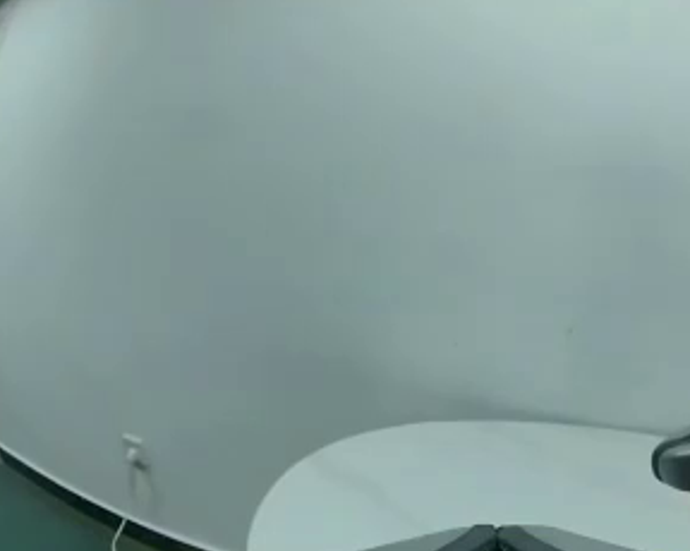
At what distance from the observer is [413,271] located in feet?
2.568

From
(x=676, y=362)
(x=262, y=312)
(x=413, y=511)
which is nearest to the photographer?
(x=413, y=511)

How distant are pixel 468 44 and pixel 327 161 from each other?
407mm

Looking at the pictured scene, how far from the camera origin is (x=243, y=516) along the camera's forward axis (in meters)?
0.991

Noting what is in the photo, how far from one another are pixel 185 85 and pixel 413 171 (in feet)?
2.301

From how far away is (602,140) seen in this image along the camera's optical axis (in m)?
0.632

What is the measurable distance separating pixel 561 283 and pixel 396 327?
1.229 feet

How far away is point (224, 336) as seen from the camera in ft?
3.176

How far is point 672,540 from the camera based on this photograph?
0.266 meters

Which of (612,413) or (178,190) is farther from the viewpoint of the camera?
(178,190)

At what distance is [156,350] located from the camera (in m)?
1.062

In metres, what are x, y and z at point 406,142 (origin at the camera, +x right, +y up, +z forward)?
(0.119, 0.291, 0.788)

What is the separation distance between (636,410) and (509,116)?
0.730 meters

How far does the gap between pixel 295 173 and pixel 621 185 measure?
0.725 metres

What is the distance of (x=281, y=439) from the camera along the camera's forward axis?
36.14 inches

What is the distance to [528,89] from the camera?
691mm

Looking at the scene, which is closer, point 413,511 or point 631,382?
point 413,511

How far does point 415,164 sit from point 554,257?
1.178 feet

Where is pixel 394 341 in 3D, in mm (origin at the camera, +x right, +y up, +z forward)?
(104, -145, 800)

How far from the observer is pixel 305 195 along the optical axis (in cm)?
87.6

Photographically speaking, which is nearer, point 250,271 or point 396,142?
point 396,142

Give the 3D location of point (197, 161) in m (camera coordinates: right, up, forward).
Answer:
(-0.388, 0.295, 0.992)

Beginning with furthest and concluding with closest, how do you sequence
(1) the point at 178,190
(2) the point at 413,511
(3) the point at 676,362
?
(1) the point at 178,190 > (3) the point at 676,362 > (2) the point at 413,511
